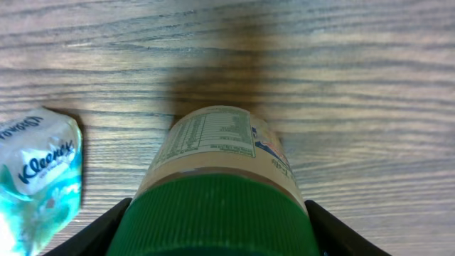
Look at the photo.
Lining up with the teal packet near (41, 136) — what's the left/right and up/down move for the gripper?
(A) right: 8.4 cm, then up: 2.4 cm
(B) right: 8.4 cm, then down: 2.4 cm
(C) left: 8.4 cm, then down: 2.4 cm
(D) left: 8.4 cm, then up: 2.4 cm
(D) left: 8.4 cm, then up: 2.4 cm
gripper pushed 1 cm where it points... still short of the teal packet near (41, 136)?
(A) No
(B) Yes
(B) Yes
